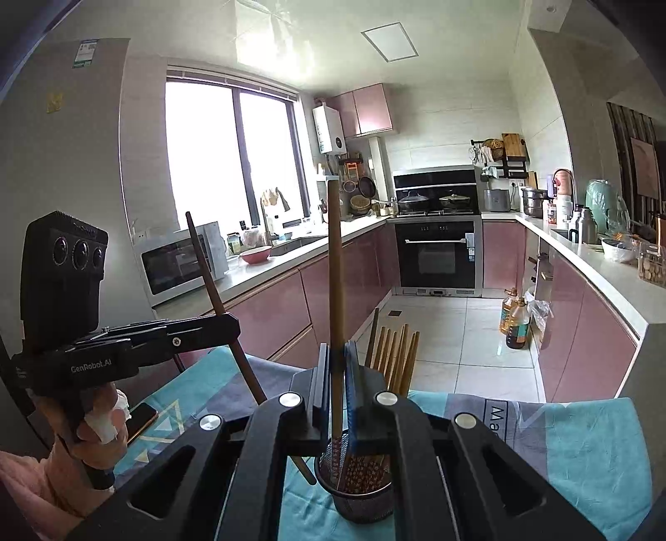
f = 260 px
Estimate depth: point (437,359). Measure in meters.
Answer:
1.518 meters.
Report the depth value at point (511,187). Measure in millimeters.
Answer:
2007 millimeters.
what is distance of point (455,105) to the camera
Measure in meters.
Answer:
1.972 meters.
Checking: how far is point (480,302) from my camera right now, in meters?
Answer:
2.063 meters.
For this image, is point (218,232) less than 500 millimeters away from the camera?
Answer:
No.
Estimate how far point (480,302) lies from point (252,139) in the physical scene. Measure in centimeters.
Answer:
242.9 centimeters.
